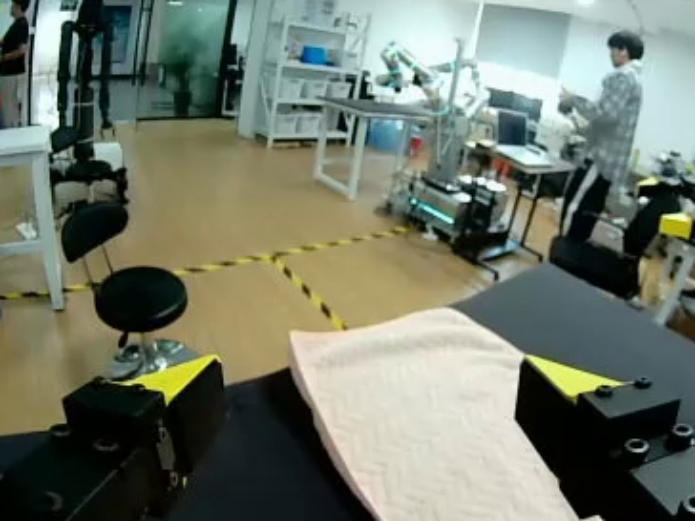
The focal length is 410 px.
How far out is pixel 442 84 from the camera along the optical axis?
255.2 cm

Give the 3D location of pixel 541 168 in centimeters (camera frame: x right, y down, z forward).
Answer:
(104.6, -47.4, 196.6)

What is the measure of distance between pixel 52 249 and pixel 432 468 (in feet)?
5.001

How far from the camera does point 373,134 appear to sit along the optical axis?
436.6 centimetres

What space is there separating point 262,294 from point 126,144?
2533 millimetres

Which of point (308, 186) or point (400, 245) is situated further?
point (308, 186)

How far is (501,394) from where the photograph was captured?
0.452m

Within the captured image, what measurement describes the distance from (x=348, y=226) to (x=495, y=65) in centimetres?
303.4

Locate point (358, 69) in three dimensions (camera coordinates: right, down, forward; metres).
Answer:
(0.093, -1.880, 3.685)

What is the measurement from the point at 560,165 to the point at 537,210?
129.3 centimetres

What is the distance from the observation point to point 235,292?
69.54 inches

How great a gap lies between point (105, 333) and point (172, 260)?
2.034ft

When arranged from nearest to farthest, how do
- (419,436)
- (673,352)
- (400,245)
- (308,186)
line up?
(419,436), (673,352), (400,245), (308,186)

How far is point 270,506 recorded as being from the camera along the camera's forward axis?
0.983 feet

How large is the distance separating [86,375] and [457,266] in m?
1.958

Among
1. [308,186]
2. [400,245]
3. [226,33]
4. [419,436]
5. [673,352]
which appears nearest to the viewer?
[419,436]

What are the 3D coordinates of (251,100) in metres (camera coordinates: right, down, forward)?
(-0.988, -1.590, 3.764)

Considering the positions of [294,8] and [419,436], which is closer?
[419,436]

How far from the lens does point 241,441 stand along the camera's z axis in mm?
355

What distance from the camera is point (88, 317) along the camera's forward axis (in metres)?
1.370

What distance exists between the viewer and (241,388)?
0.418 metres

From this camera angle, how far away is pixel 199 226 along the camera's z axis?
223.4 centimetres

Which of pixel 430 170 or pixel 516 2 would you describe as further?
pixel 516 2
